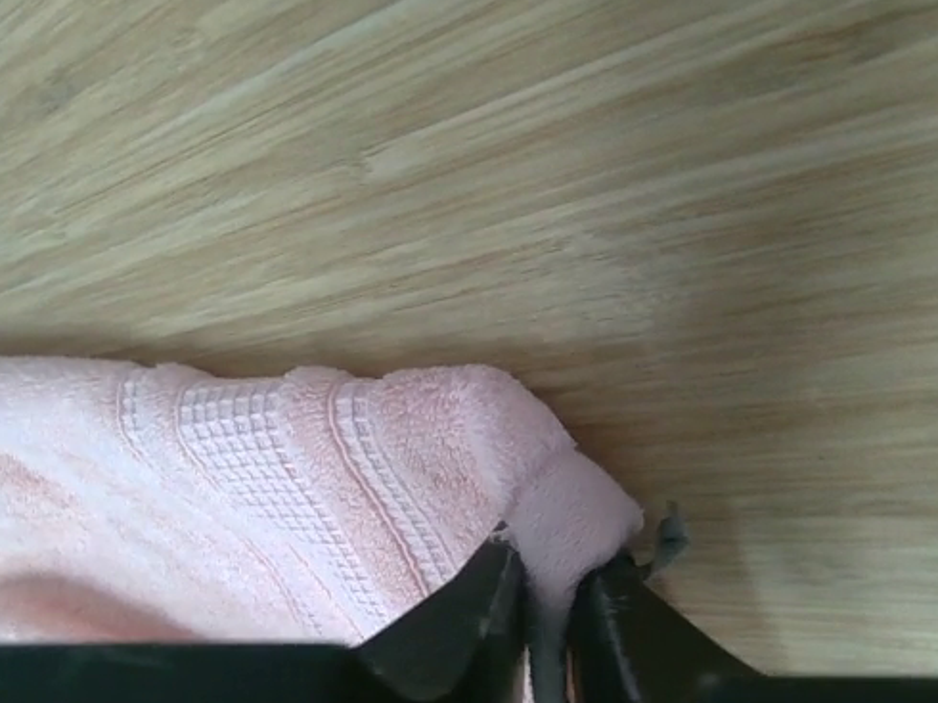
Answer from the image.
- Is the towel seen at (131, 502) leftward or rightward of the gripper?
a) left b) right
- a) left
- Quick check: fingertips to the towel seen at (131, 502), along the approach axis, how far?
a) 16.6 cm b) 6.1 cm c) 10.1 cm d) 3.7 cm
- d) 3.7 cm
